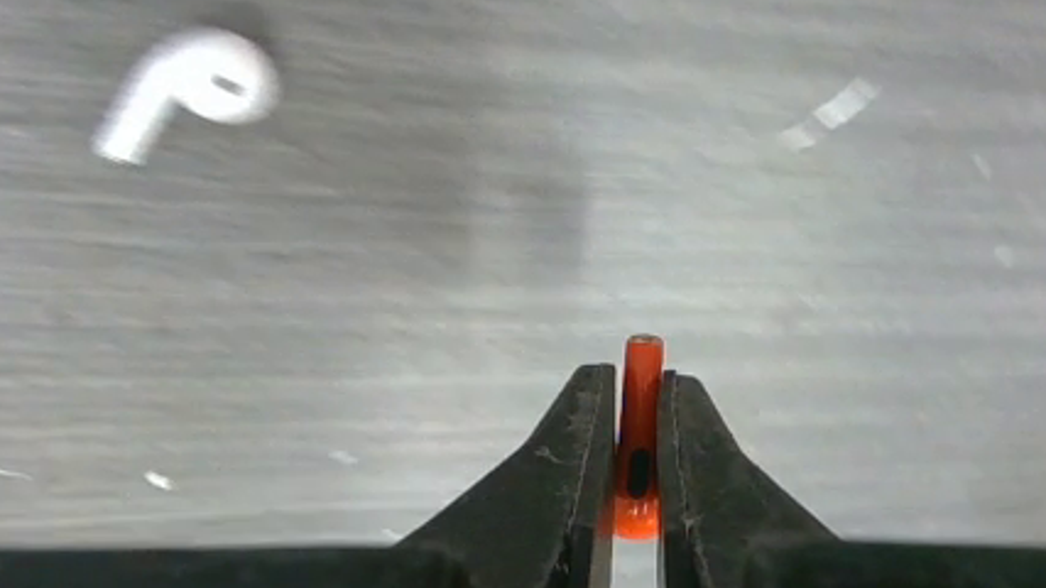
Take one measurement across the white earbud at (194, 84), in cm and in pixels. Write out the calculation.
True size ≈ 3.1 cm
Opposite edges: (105, 118), (268, 57)
Size in pixels = √((268 - 105)² + (118 - 57)²) = 174 px
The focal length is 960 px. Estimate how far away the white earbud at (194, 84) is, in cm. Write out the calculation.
Distance = focal length · true size / size in pixels = 960 · 3.1 / 174 = 17.1 cm
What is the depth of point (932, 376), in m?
0.24
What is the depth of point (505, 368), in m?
0.21
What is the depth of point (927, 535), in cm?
25.4
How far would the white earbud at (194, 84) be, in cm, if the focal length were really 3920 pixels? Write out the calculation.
Distance = focal length · true size / size in pixels = 3920 · 3.1 / 174 = 69.8 cm
